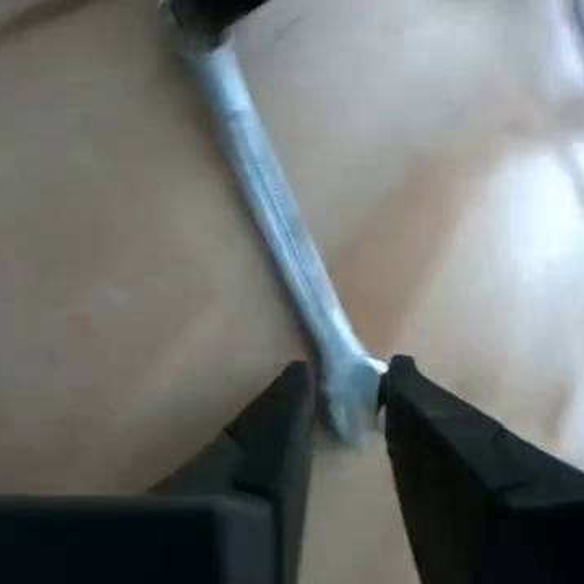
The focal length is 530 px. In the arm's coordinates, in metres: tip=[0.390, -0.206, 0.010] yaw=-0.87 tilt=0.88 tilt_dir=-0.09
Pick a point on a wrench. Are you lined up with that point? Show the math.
Wrench: pixel (349, 370)
Spot straight below the gripper: (298, 391)
Offset right in the image: about 0.012 m
Offset up in the image: about 0.006 m
Image right, in the arm's axes = (cos(yaw), sin(yaw)) = (cos(-0.87), sin(-0.87)) = (0.645, -0.764)
Image up, in the arm's axes = (-sin(yaw), cos(yaw)) = (0.764, 0.645)
Move = offset right * image right + offset up * image up = 0.012 * (0.645, -0.764) + 0.006 * (0.764, 0.645) = (0.012, -0.005) m
New position = tip + move = (0.390, -0.206) + (0.012, -0.005) = (0.402, -0.211) m
Length of the move = sqrt(0.012^2 + (-0.005)^2) = 0.013 m
Lined up (within 0.02 m)? 0.013 < 0.02, so yes
